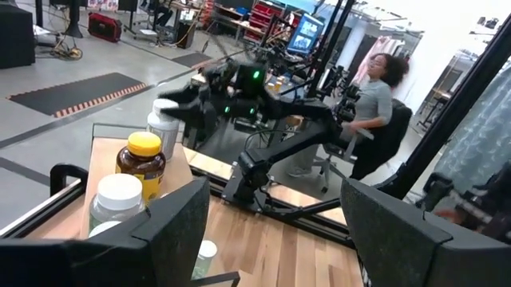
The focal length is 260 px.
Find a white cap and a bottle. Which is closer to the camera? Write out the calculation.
White cap: pixel (120, 186), depth ~ 31.9 cm
Bottle: pixel (162, 123), depth ~ 53.2 cm
Compare the depths: 31.9 < 53.2
Answer: white cap
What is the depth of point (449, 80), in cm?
434.5
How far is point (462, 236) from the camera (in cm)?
6.1
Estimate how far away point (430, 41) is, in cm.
421.4
